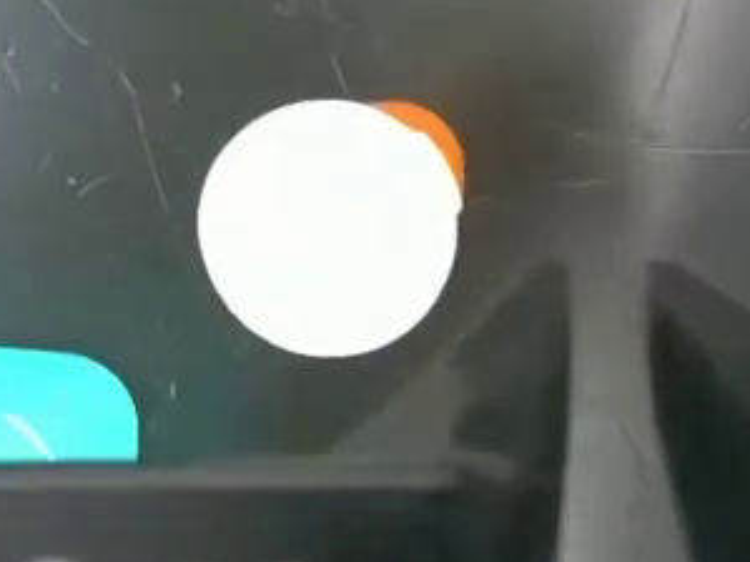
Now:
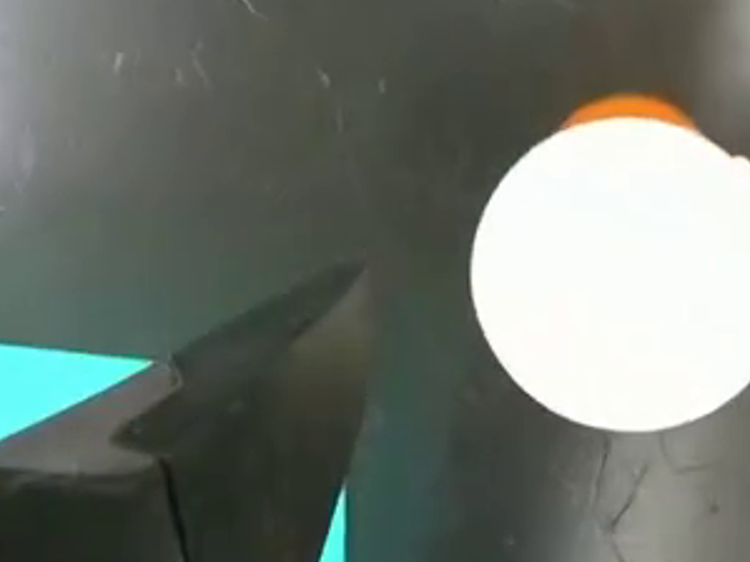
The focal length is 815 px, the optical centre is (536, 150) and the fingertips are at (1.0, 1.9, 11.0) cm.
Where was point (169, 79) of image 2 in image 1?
out of view
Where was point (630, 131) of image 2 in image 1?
[325, 111]
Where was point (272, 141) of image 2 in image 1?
[76, 139]
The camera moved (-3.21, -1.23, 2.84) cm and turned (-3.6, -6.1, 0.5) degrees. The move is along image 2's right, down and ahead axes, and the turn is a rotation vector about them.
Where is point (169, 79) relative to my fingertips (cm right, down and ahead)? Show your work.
Same point in image 1: out of view, so can't triangulate
Depth ≈ 17.6 cm
Right of the camera = (x - centre x) × depth / focal length = (169 - 536) × 17.6 / 815 = -7.9 cm
Down from the camera = (y - centre y) × depth / focal length = (79 - 150) × 17.6 / 815 = -1.5 cm
Offset = (right, down, depth) - fingertips = (-7.9, -1.5, 17.6) - (1.0, 1.9, 11.0) = (-8.9, -3.4, 6.6) cm
Would closing now pinch that exact spot? no
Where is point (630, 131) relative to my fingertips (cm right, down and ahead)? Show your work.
Same point in image 1: (325, 111)
Lens distortion: small
With the camera's turn undone = (325, 111) rotated by (3.6, 6.1, -0.5) degrees = (414, 62)
Disparity in x = 414 - 630 = -216 px
Pixels from centre = 414 - 536 = -122 px
Depth = (focal length × move right - pixels from centre × move ahead) / disparity = (815 × (-3.21) - (-122) × 2.84) / (-216) = (-2616.15 - (-346.48)) / (-216) = -2269.67 / (-216) = 10.5 cm
Right of the camera = (x - centre x) × depth / focal length = (630 - 536) × 10.5 / 815 = 1.2 cm
Down from the camera = (y - centre y) × depth / focal length = (131 - 150) × 10.5 / 815 = -0.2 cm
Offset = (right, down, depth) - fingertips = (1.2, -0.2, 10.5) - (1.0, 1.9, 11.0) = (0.2, -2.1, -0.5) cm
Would closing now pinch that exact spot? no
